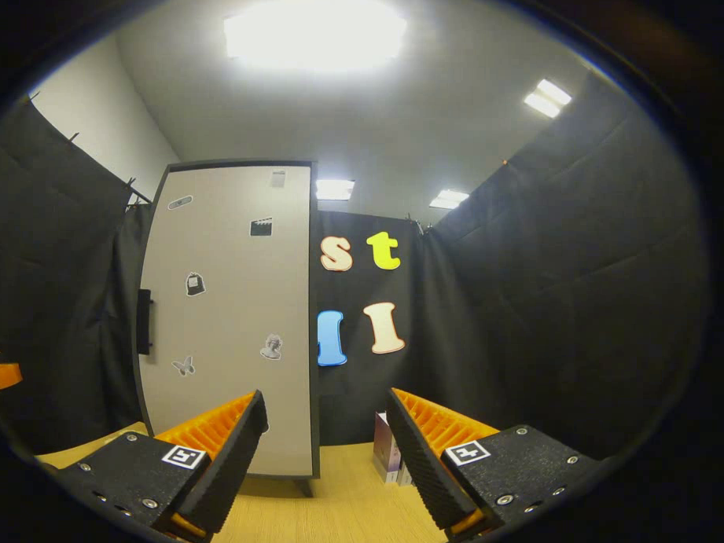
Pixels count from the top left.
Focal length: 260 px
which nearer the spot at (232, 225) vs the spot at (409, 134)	the spot at (232, 225)
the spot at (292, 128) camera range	192.5 cm
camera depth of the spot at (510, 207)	82.3 cm
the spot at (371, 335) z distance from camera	118.2 cm
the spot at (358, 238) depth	147.1 cm
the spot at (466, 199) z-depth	111.5 cm
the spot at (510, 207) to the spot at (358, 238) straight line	88.4 cm
